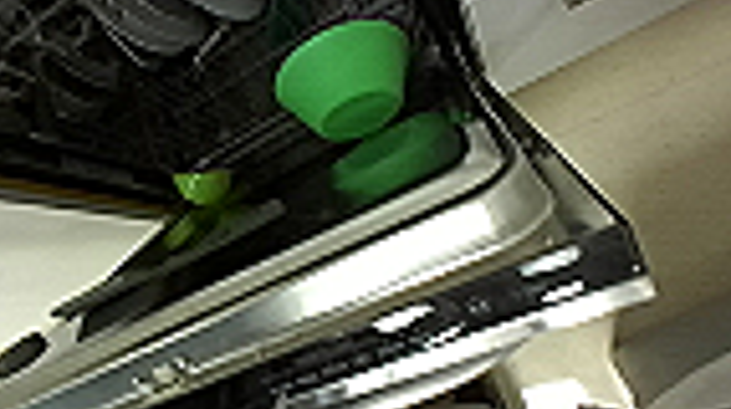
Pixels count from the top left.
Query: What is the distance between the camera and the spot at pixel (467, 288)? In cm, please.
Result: about 24.5 centimetres
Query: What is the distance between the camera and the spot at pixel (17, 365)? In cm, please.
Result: about 43.7 centimetres
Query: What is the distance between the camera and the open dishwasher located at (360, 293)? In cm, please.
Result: about 27.0 centimetres
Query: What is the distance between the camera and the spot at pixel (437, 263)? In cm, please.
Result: about 25.7 centimetres
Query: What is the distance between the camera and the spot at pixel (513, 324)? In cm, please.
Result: about 24.5 centimetres
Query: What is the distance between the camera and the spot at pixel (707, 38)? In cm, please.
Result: about 83.4 centimetres
